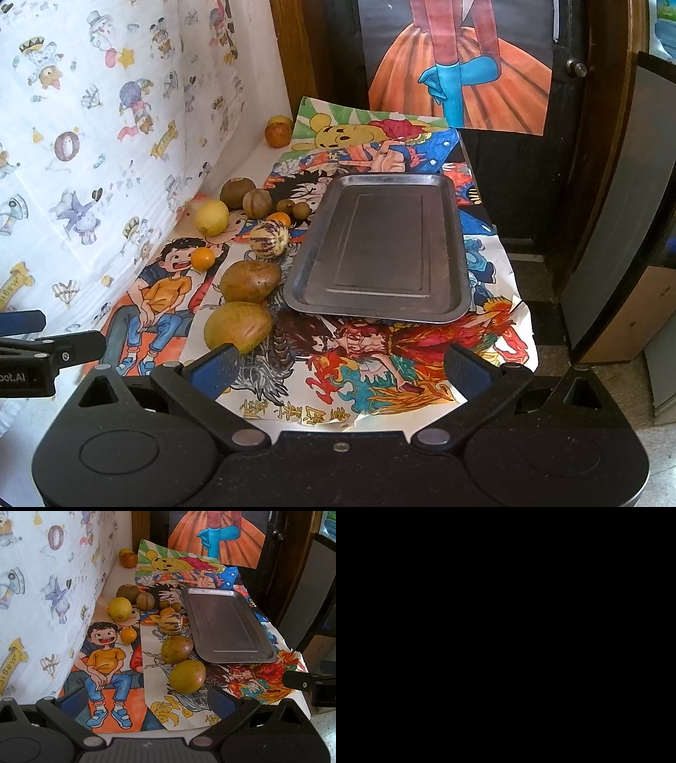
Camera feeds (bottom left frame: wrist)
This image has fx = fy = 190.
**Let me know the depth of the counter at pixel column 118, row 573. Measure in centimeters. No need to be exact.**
64 cm

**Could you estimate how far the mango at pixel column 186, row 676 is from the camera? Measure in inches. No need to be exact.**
11 in

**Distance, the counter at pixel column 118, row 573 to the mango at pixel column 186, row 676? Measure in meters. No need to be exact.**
0.50 m

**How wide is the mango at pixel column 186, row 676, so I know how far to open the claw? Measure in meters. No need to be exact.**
0.06 m

